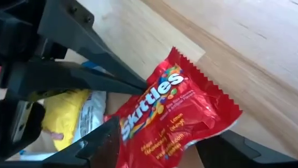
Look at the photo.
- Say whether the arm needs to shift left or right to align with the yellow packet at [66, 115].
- left
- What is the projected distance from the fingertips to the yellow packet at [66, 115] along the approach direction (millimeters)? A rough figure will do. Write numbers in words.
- twenty-six millimetres
